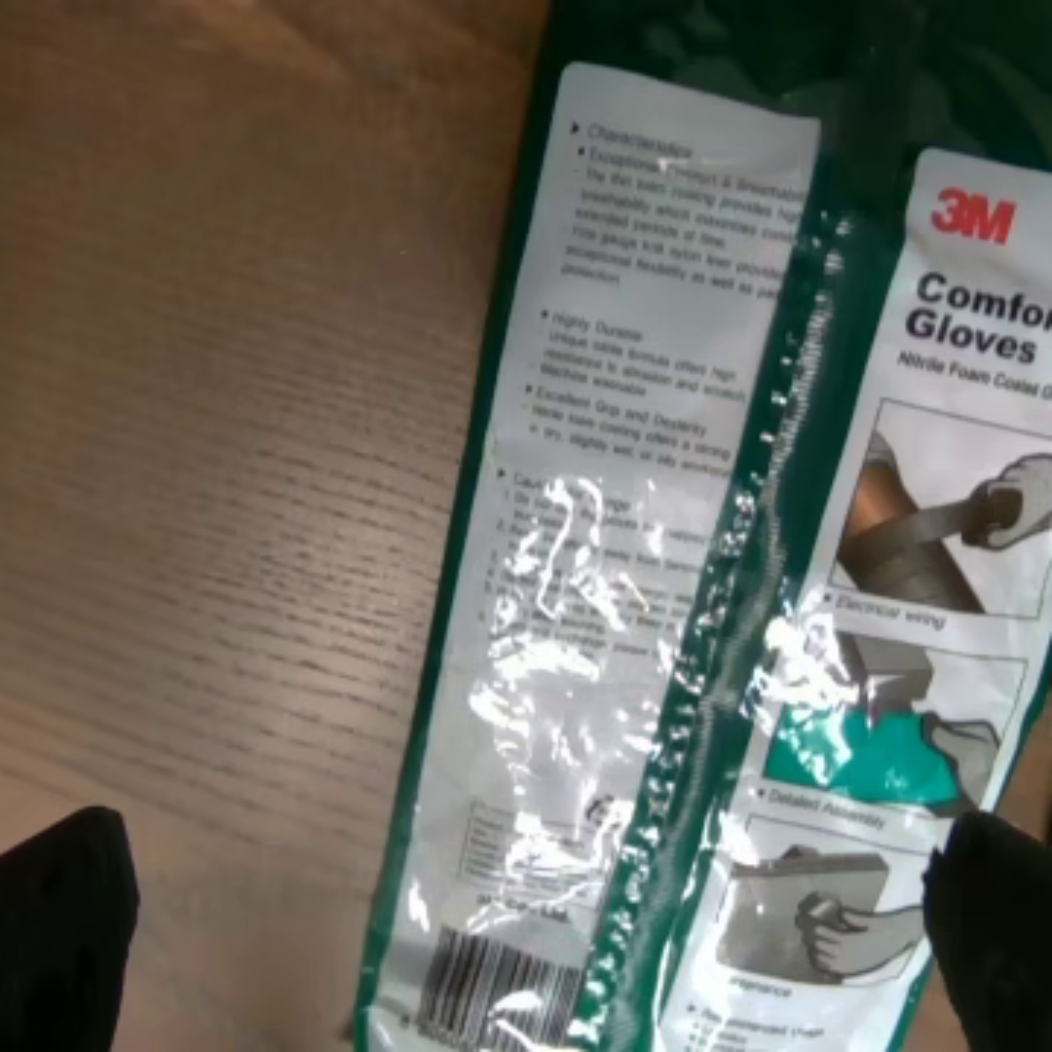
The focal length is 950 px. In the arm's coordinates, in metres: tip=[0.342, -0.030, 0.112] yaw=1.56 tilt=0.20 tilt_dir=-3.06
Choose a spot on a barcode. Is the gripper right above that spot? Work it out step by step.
Barcode: pixel (495, 995)
Going straight down, the gripper lands at: (530, 558)
Gap right in the picture ≈ -0.008 m
Gap up in the picture ≈ -0.111 m
Picture right, in the arm's axes = (cos(yaw), sin(yaw)) = (cos(1.56), sin(1.56)) = (0.011, 1.000)
Picture up, in the arm's axes = (-sin(yaw), cos(yaw)) = (-1.000, 0.011)
Move = gap right × picture right + gap up × picture up = -0.008 × (0.011, 1.000) + (-0.111) × (-1.000, 0.011) = (0.111, -0.009) m
New position = tip + move = (0.342, -0.030) + (0.111, -0.009) = (0.453, -0.039) m
Distance to move = √(0.111² + (-0.009)²) = 0.111 m
Lined up (within 0.02 m)? 0.111 ≥ 0.02, so no
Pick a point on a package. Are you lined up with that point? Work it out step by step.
Package: pixel (878, 206)
Going straight down, the gripper lands at: (530, 558)
Gap right in the picture ≈ 0.064 m
Gap up in the picture ≈ 0.071 m
Picture right, in the arm's axes = (cos(yaw), sin(yaw)) = (cos(1.56), sin(1.56)) = (0.011, 1.000)
Picture up, in the arm's axes = (-sin(yaw), cos(yaw)) = (-1.000, 0.011)
Move = gap right × picture right + gap up × picture up = 0.064 × (0.011, 1.000) + 0.071 × (-1.000, 0.011) = (-0.070, 0.065) m
New position = tip + move = (0.342, -0.030) + (-0.070, 0.065) = (0.272, 0.035) m
Distance to move = √((-0.070)² + 0.065²) = 0.096 m
Lined up (within 0.02 m)? 0.096 ≥ 0.02, so no
